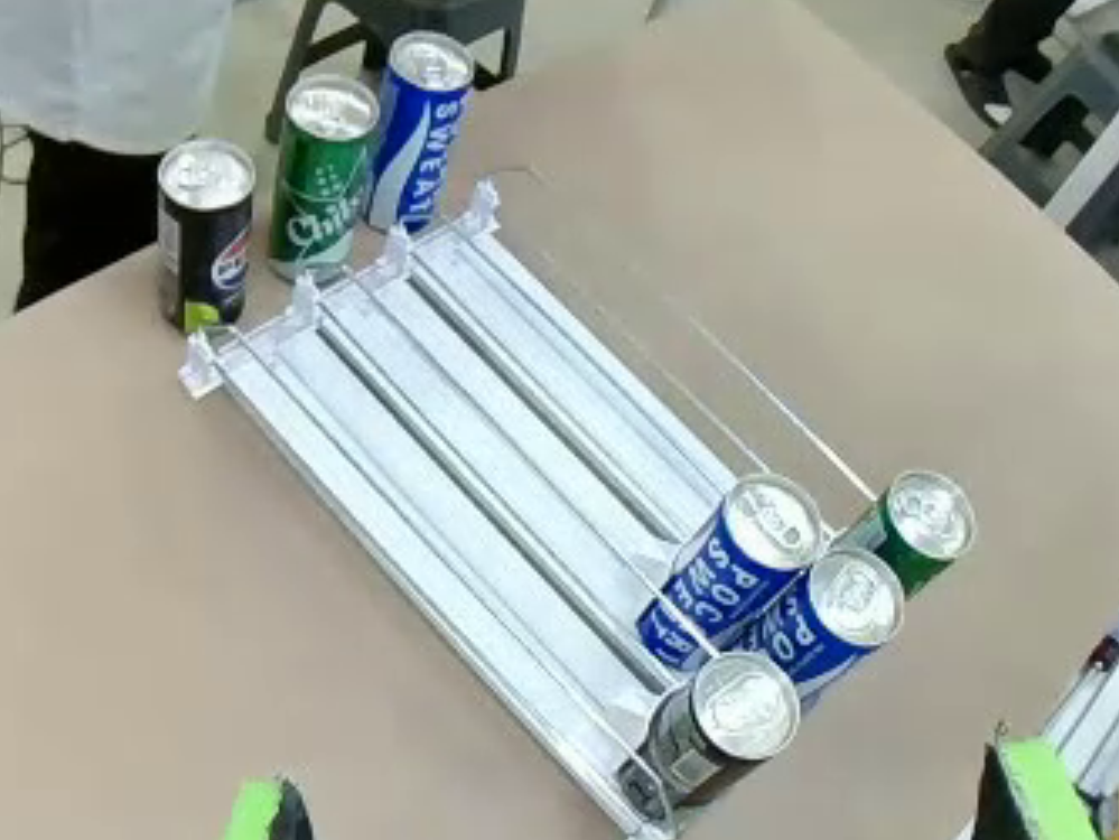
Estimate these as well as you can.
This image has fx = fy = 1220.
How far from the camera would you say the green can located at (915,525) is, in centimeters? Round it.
60 centimeters
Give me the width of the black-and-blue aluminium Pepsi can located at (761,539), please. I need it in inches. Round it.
2 inches
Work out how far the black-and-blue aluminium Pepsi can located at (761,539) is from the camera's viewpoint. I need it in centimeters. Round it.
57 centimeters
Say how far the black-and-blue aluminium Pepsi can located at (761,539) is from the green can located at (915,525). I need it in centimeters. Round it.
9 centimeters
